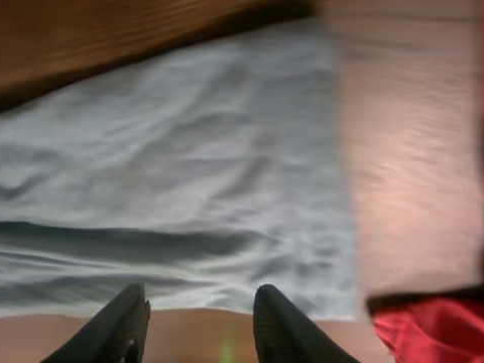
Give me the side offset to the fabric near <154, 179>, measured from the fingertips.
About 23 millimetres left.
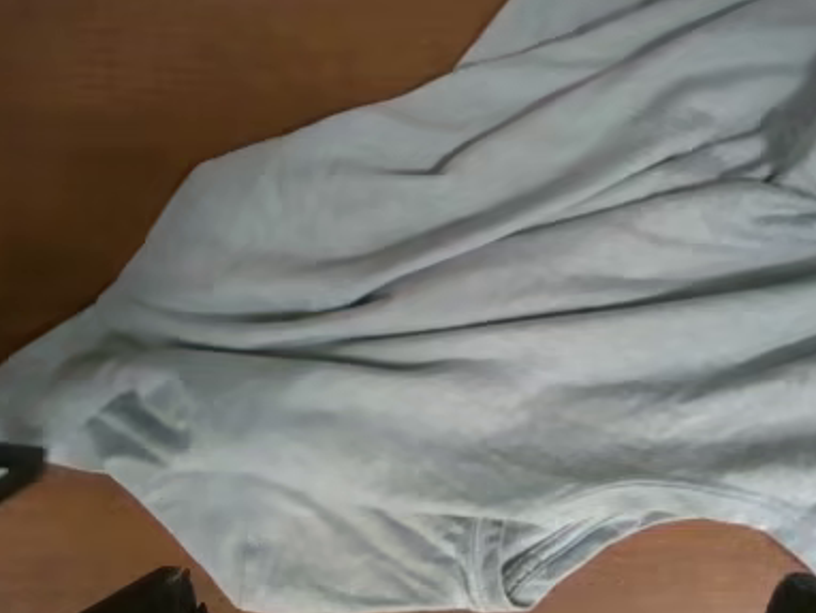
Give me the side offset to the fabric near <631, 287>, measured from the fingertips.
About 82 millimetres right.
